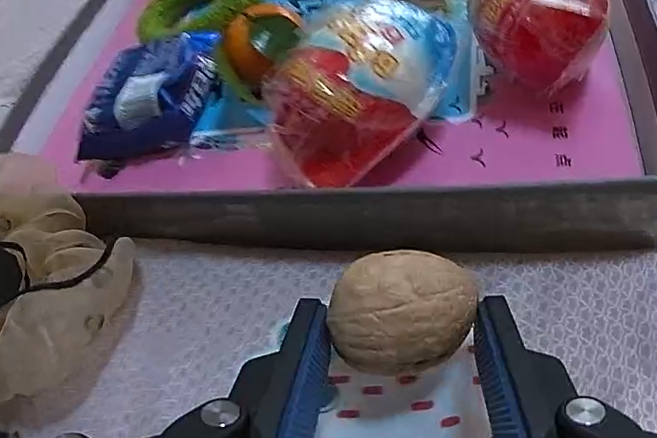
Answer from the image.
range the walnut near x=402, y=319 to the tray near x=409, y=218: 1.9 in
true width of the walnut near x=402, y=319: 1.3 in
